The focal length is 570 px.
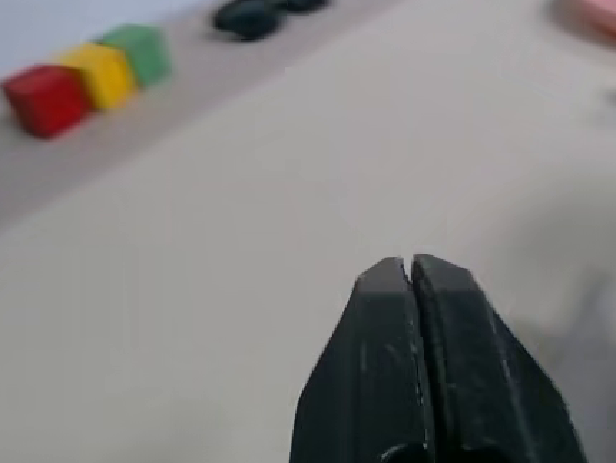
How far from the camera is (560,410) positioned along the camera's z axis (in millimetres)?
61

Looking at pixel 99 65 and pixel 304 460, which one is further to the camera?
pixel 99 65

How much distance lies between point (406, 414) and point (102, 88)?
454 millimetres

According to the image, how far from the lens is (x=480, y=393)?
6.1 centimetres

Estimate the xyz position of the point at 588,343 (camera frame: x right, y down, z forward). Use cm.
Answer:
(12.1, 4.9, 23.5)

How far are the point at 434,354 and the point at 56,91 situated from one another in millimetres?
443

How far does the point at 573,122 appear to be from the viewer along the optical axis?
373 mm

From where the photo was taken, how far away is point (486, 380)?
6.3 cm

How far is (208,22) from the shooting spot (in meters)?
0.600

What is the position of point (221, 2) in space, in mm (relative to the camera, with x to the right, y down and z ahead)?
(-96, -257, 641)

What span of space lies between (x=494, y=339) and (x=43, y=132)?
1.468ft

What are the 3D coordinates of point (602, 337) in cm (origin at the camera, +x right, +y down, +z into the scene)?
(12.8, 4.6, 23.6)

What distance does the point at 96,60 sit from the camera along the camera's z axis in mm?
456

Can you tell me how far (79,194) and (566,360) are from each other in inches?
12.29

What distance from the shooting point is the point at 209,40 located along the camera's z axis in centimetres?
56.2

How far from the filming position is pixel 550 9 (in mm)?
518

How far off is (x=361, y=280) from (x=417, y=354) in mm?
19

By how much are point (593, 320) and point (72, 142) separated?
1.243ft

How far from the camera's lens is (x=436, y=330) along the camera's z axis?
0.070 meters
